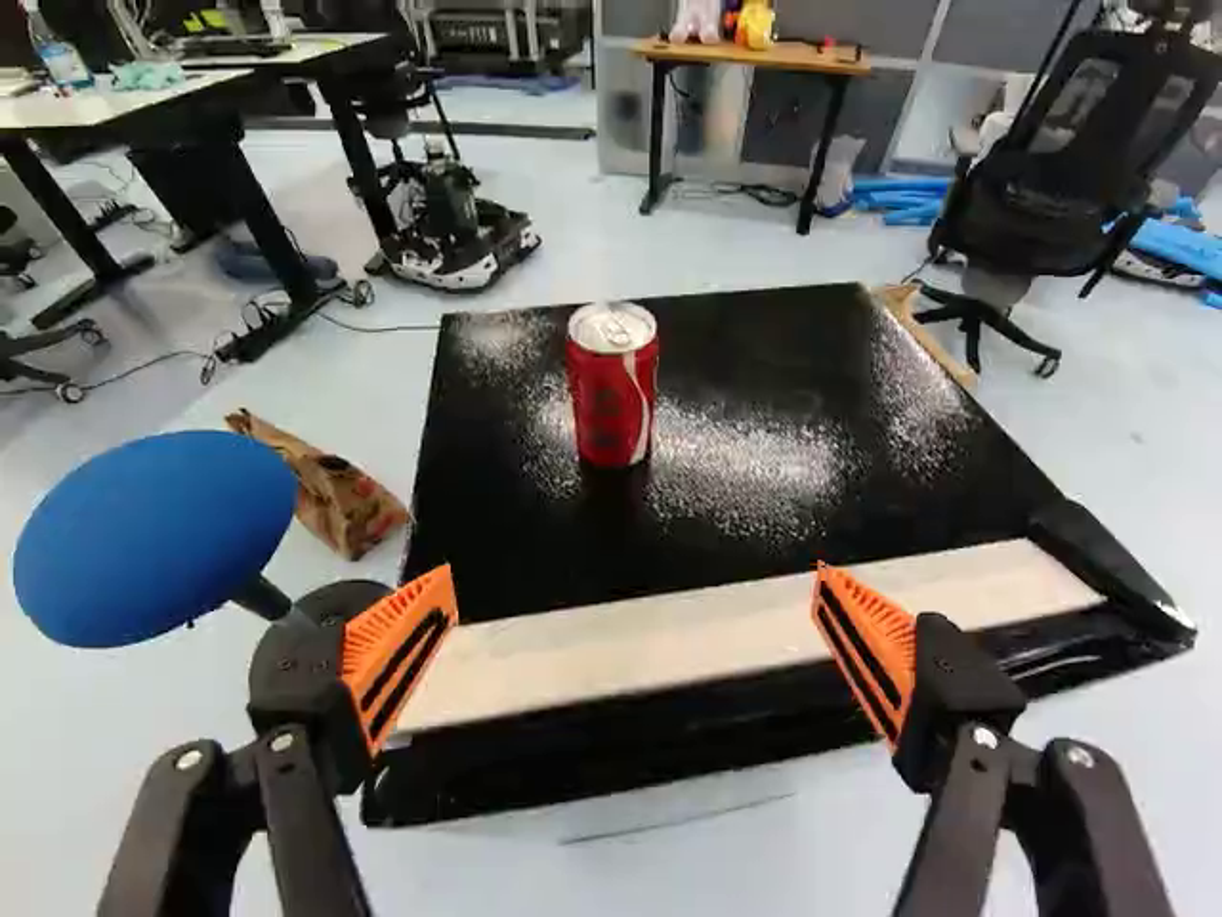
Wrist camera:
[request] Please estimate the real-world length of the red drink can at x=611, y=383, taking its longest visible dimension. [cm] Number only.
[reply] 11.6
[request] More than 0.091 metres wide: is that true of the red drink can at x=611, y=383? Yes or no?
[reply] No
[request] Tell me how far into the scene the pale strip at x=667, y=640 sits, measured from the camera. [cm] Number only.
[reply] 25.9
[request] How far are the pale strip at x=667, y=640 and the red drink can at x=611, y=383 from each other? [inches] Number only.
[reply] 6.2
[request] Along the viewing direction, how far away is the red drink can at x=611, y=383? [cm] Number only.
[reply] 28.7
